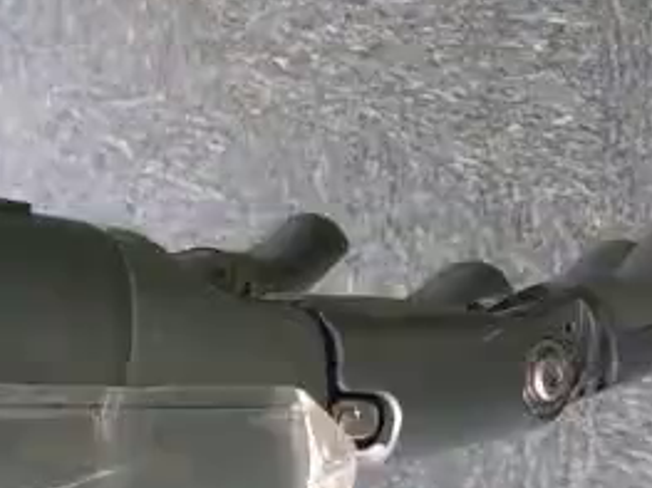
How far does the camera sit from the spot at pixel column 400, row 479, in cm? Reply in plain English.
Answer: The spot at pixel column 400, row 479 is at a depth of 106 centimeters.
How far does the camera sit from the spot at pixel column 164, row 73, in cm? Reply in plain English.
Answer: The z-distance from the camera to the spot at pixel column 164, row 73 is 122 centimeters.
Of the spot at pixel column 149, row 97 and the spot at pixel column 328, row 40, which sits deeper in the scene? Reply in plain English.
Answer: Of the spot at pixel column 149, row 97 and the spot at pixel column 328, row 40, the more remote from the camera is the spot at pixel column 149, row 97.
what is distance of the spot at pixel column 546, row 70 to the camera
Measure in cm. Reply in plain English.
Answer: The camera depth at the spot at pixel column 546, row 70 is 78 centimeters.
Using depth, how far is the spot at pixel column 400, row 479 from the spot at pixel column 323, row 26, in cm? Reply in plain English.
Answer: The spot at pixel column 323, row 26 lies at a distance from the spot at pixel column 400, row 479 of about 44 centimeters.
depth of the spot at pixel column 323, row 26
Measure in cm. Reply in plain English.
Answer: The camera depth at the spot at pixel column 323, row 26 is 97 centimeters.
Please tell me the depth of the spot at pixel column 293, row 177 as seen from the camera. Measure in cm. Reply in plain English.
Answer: The camera's distance to the spot at pixel column 293, row 177 comes out to 108 centimeters.
